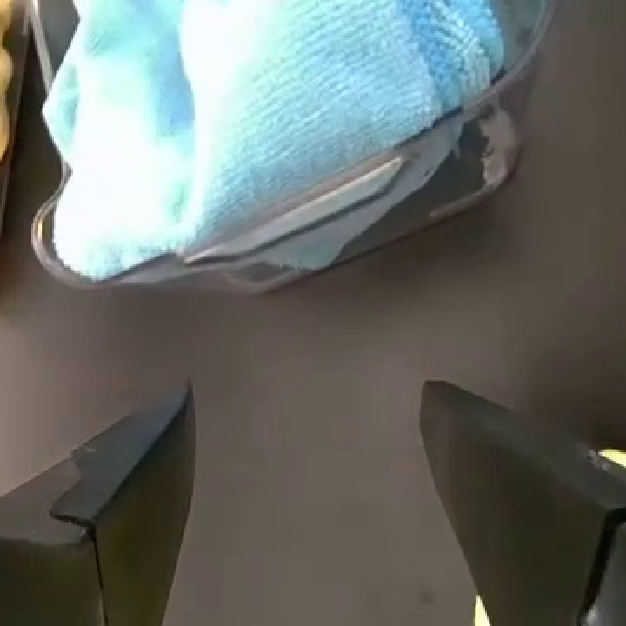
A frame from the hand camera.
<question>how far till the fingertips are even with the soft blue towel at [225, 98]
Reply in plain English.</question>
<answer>4.5 centimetres in the pointing direction.</answer>
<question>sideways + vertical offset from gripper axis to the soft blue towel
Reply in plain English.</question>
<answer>Go 1.7 centimetres to the left and 5.9 centimetres up.</answer>
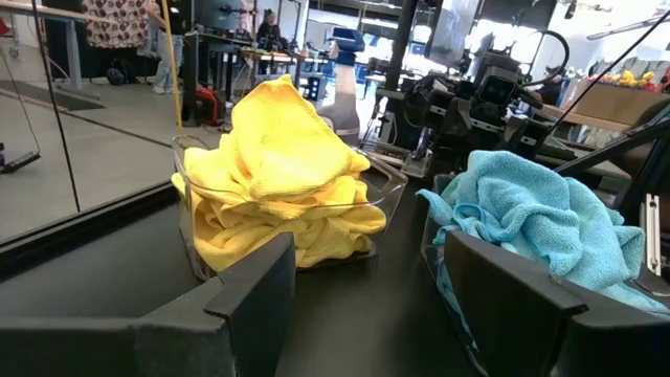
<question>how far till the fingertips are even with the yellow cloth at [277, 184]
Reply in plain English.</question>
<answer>18.3 centimetres in the pointing direction.</answer>
